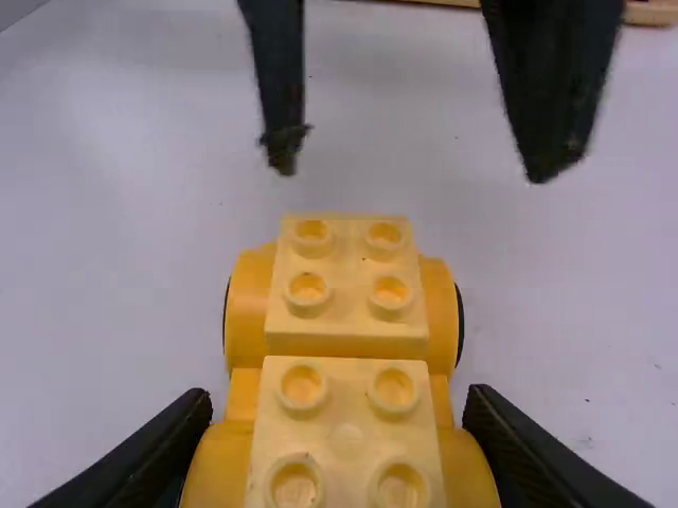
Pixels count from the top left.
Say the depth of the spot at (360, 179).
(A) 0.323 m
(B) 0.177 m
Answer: (B)
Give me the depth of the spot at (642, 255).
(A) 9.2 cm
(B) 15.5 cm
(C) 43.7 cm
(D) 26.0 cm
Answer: (B)
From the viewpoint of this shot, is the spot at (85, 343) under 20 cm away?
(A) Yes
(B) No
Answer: (A)
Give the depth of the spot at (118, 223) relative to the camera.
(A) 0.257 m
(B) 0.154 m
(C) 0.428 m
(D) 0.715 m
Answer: (B)
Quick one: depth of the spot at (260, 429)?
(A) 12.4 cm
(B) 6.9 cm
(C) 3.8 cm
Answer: (B)
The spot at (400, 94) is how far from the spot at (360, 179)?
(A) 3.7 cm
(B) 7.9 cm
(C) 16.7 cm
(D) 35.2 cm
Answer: (B)
